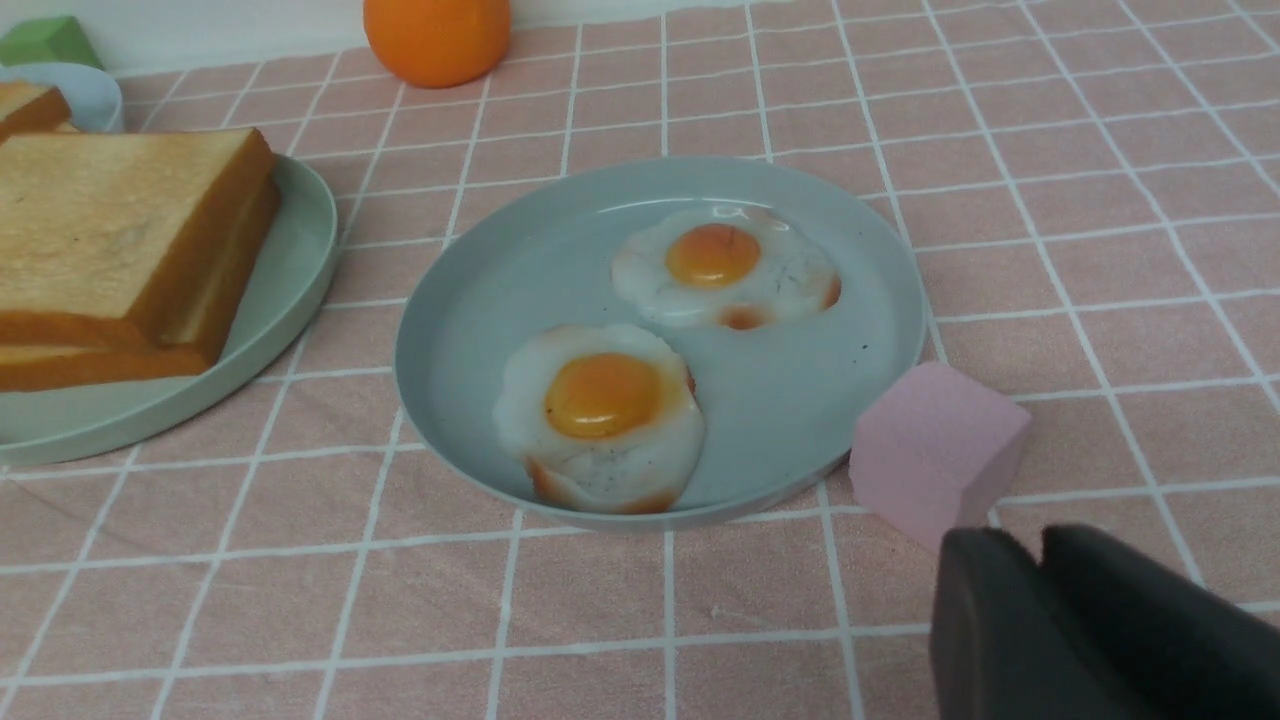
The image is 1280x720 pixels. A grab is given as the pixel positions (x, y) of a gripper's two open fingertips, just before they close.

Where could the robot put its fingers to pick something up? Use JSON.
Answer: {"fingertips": [[373, 360], [454, 349]]}

